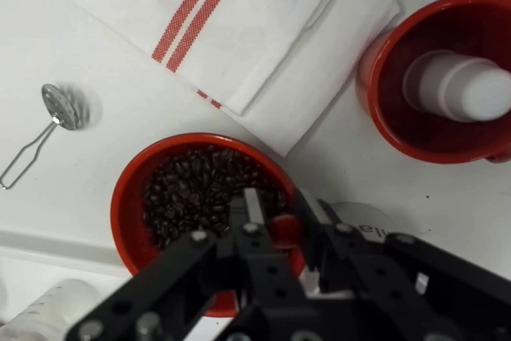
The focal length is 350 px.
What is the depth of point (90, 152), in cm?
34.8
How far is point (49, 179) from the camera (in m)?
0.368
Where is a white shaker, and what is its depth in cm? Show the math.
Pixel: (458, 88)
Edge pixels: (453, 120), (467, 55)
Size in the image = √((467 - 453)² + (120 - 55)²) = 66 px
True size ≈ 3.9 cm
Depth = focal length × true size / size in the image = 350 × 3.9 / 66 = 20.7 cm
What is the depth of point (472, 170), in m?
0.276
